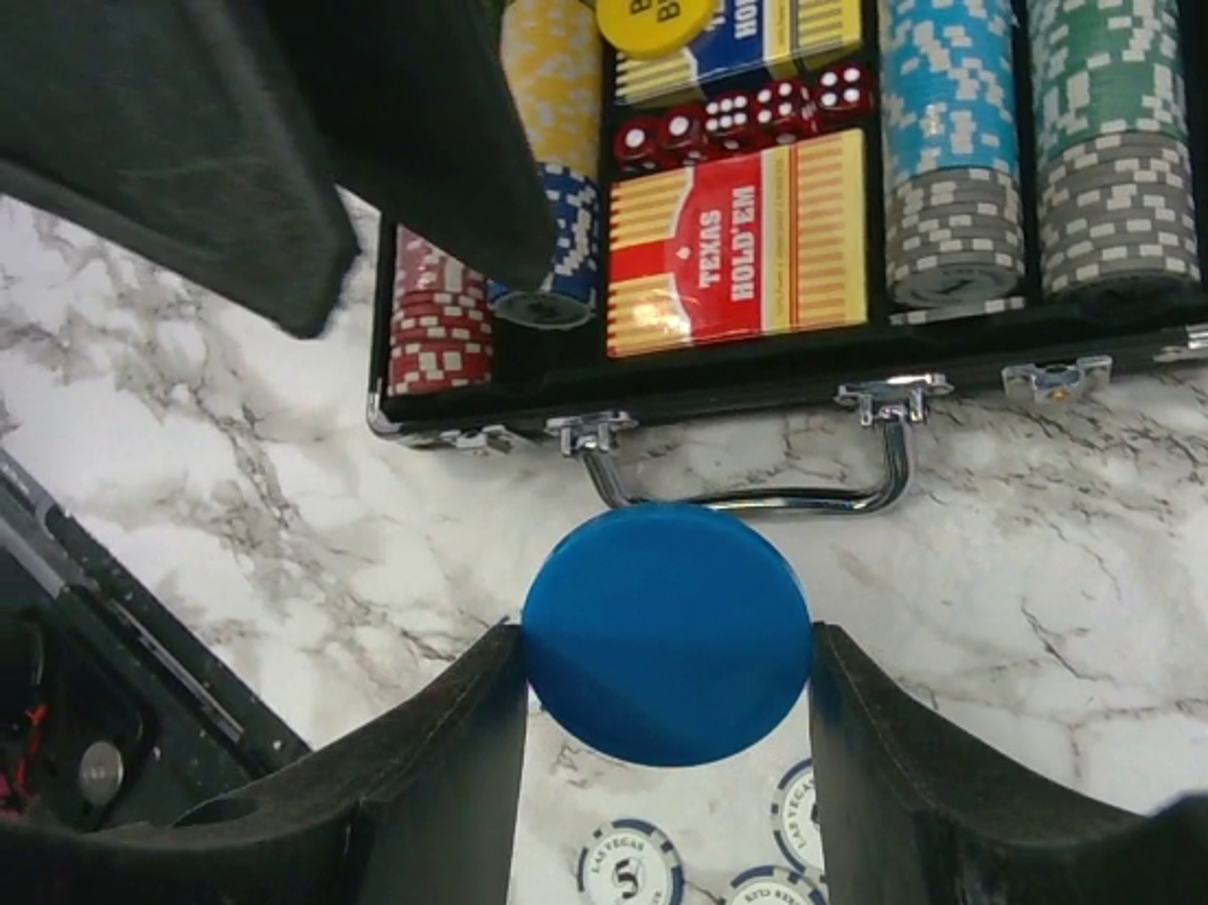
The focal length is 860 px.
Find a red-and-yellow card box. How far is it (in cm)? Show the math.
Position in the image: (737, 246)
Edges: (610, 261), (864, 225)
Span in the image = sqrt((864 - 610)**2 + (261 - 225)**2) = 257 px
Physical span ~ 9.0 cm
Distance = focal length * physical span / span in the image = 860 * 9.0 / 257 = 30.1 cm
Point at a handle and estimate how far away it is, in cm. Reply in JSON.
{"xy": [889, 406], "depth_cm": 25.7}
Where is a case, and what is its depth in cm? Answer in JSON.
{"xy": [1044, 351], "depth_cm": 23.8}
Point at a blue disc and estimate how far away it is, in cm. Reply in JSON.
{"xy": [665, 619], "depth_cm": 14.3}
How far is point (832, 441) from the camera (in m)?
0.294
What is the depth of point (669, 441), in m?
0.317
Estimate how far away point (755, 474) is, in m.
0.303
